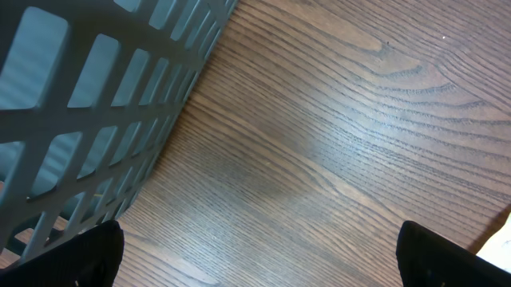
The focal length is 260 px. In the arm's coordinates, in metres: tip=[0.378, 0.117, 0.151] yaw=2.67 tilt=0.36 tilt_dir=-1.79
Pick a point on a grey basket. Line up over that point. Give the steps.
Grey basket: pixel (84, 151)
Spot straight below the gripper: (271, 162)
Offset right in the picture: about -0.078 m
Offset up in the picture: about 0.028 m
Picture right, in the arm's axes = (cos(yaw), sin(yaw)) = (cos(2.67), sin(2.67)) = (-0.891, 0.454)
Picture up, in the arm's axes = (-sin(yaw), cos(yaw)) = (-0.454, -0.891)
Move = offset right * picture right + offset up * picture up = -0.078 * (-0.891, 0.454) + 0.028 * (-0.454, -0.891) = (0.057, -0.060) m
Target = tip + move = (0.378, 0.117) + (0.057, -0.060) = (0.435, 0.057) m
Length of the move = sqrt(0.057^2 + (-0.060)^2) = 0.083 m
Lined up before moving (within 0.02 m)? 0.083 >= 0.02, so no
